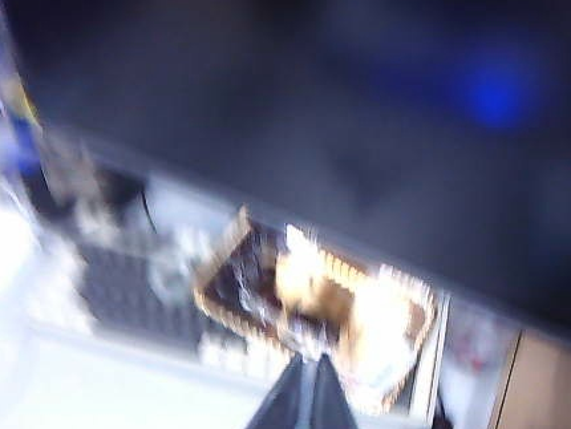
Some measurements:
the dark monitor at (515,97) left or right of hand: right
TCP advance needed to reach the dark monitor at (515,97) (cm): 27.8
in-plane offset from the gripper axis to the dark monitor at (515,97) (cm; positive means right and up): [9.9, -10.5]
